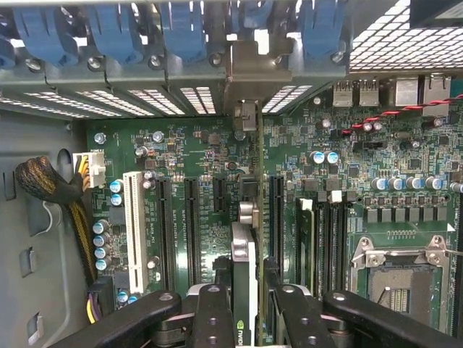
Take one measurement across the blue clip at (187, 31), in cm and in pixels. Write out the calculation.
Actual span ~ 1.1 cm
Edge pixels: (164, 35), (201, 29)
Span in pixels = sqrt((201 - 164)**2 + (35 - 29)**2) = 37 px
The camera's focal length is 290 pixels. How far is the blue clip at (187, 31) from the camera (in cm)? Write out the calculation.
Distance from the camera = focal length * actual span / span in pixels = 290 * 1.1 / 37 = 8.6 cm
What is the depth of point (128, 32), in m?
0.08
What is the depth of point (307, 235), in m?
0.19
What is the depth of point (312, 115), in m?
0.20
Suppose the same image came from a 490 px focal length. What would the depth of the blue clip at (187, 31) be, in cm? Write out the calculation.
Distance from the camera = focal length * actual span / span in pixels = 490 * 1.1 / 37 = 14.6 cm
